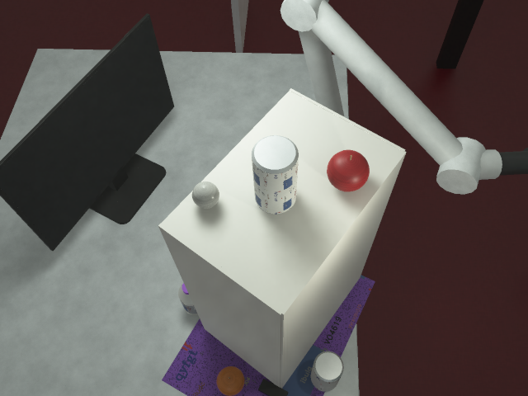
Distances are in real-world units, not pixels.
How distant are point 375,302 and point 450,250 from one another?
45.3 centimetres

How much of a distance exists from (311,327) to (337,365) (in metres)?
0.12

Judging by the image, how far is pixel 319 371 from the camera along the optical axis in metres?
1.08

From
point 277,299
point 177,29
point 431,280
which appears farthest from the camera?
point 177,29

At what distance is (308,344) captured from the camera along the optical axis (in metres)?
1.16

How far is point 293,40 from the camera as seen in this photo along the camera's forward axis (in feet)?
10.12

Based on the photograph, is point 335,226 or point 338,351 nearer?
point 335,226

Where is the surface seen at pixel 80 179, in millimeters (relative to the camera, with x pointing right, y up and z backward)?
(-468, 47, -1270)

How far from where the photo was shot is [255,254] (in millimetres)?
747

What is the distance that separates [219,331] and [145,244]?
14.84 inches

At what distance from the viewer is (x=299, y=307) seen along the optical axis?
77.7 cm

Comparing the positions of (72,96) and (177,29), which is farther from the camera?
(177,29)

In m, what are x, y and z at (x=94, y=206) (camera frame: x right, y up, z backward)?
(-0.490, -0.025, -1.439)

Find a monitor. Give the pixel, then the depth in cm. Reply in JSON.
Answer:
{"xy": [92, 143], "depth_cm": 125.5}

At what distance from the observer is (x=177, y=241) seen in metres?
0.77

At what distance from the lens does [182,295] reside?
119.7cm

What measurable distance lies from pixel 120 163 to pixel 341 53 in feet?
2.35

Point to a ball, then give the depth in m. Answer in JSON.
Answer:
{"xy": [205, 195], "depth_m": 0.756}

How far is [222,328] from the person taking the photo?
1.09 m
